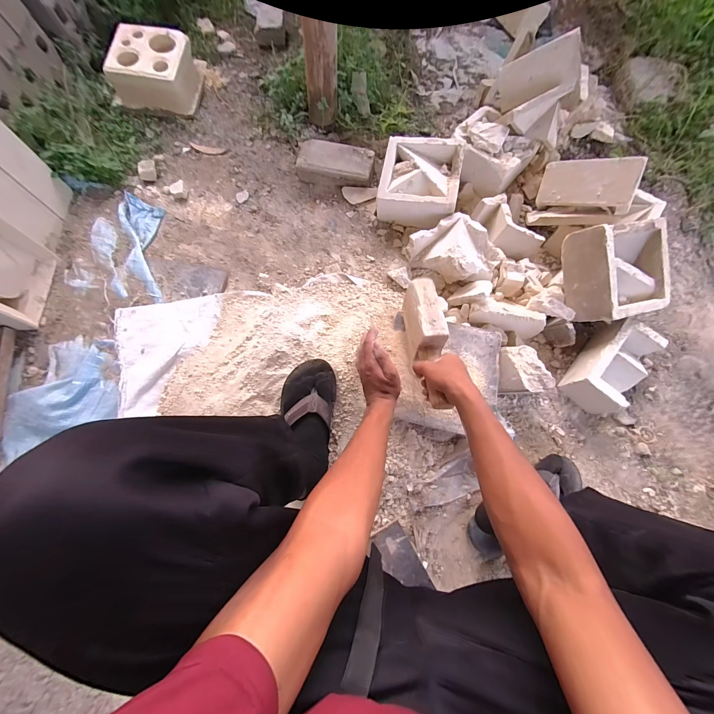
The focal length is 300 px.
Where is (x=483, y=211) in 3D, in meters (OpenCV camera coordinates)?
(0.331, -0.380, 0.791)

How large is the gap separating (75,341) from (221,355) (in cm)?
35.3

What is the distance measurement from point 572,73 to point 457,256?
570mm

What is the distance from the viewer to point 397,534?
0.53m

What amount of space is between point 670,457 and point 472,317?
529 mm

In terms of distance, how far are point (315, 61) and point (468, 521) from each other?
118.0 centimetres

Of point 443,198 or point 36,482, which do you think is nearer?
point 36,482

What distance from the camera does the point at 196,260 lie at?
81.4cm

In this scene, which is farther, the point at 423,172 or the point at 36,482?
the point at 423,172

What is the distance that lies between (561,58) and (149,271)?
1.17 metres

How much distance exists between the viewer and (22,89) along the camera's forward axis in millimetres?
790

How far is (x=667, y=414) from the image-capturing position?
2.301 ft

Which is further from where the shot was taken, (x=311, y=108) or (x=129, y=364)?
(x=311, y=108)

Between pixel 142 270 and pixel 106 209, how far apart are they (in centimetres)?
25.1

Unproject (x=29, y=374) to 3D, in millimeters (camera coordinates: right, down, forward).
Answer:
(-729, 39, 672)

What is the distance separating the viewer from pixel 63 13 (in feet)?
2.97

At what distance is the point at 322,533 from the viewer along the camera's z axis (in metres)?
0.29

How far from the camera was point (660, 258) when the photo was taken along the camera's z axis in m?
0.67

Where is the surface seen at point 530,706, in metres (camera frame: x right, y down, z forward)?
(0.147, 0.296, 0.256)

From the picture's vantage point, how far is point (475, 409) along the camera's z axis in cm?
42.6

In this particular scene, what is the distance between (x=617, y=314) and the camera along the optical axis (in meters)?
0.64

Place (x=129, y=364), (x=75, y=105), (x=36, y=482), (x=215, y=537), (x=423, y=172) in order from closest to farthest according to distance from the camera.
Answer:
(x=36, y=482)
(x=215, y=537)
(x=129, y=364)
(x=423, y=172)
(x=75, y=105)

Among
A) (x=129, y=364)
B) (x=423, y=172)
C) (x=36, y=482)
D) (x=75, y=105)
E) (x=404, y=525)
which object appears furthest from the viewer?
(x=75, y=105)
